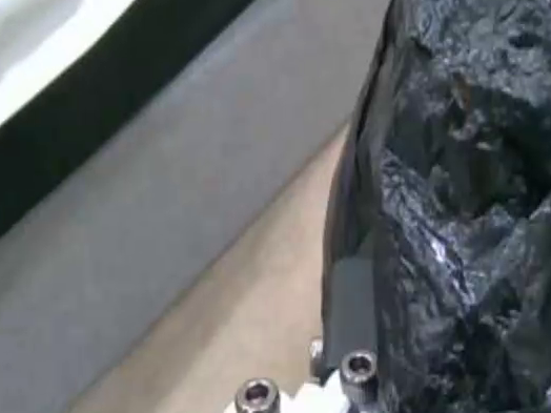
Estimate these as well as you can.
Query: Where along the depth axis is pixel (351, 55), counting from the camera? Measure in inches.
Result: about 27.9 inches
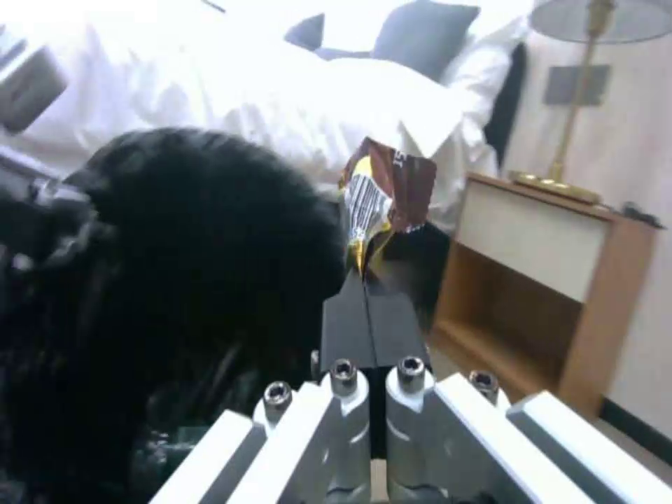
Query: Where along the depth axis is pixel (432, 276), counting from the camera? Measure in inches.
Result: about 48.0 inches
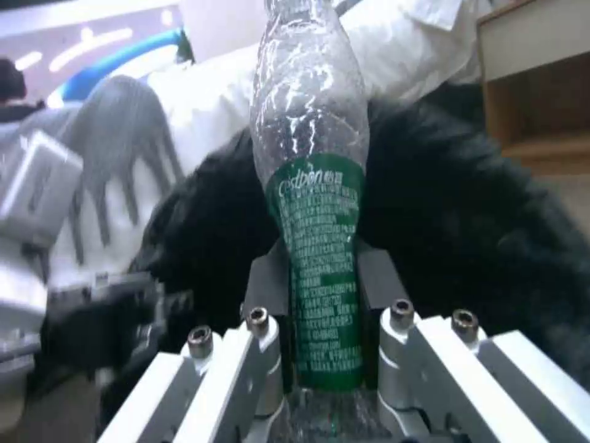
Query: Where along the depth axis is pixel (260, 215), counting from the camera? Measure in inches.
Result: about 9.0 inches
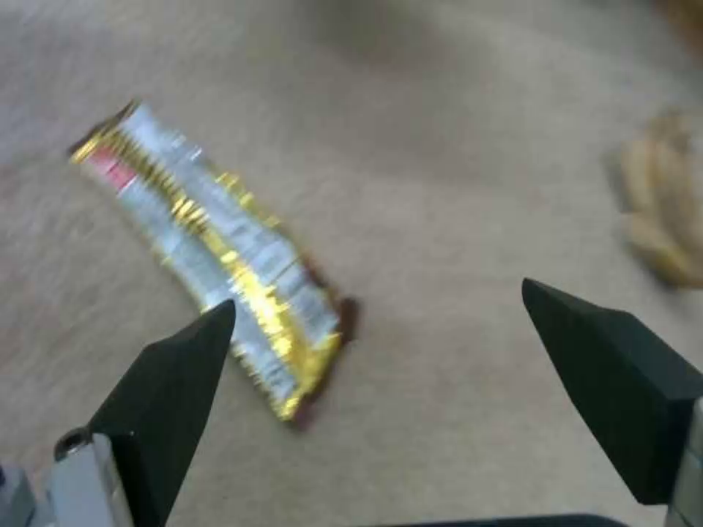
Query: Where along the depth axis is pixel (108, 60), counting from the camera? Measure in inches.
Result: about 10.3 inches
